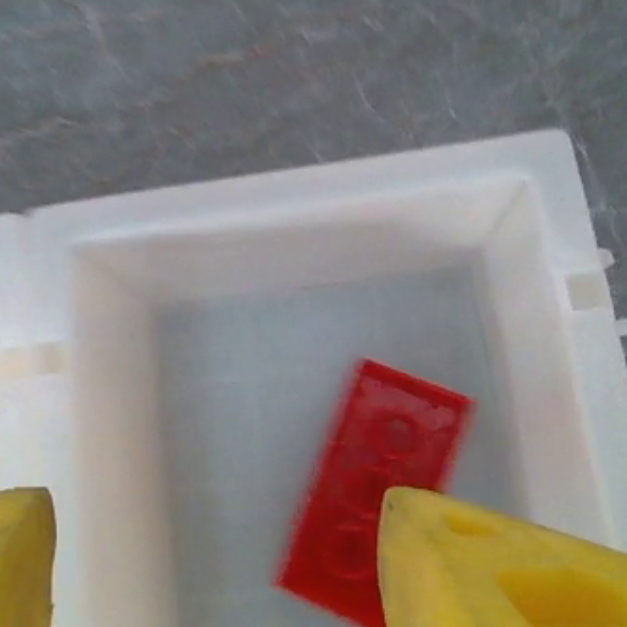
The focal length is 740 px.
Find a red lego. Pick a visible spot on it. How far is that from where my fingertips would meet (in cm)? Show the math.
Where the fingertips would meet: at (219, 524), depth ≈ 9.3 cm
Red lego: at (400, 423), depth ≈ 19.2 cm
Forward = object depth - fingertip depth = 19.2 - 9.3 = 9.9 cm
Right of the fingertips ≈ 4.7 cm
Down from the fingertips ≈ 1.1 cm
Distance = √(forward² + right² + down²) = √(9.9² + 4.7² + 1.1²) = 11.0 cm
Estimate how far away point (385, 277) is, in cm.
22.7
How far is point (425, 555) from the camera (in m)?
0.075
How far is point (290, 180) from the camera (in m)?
0.162
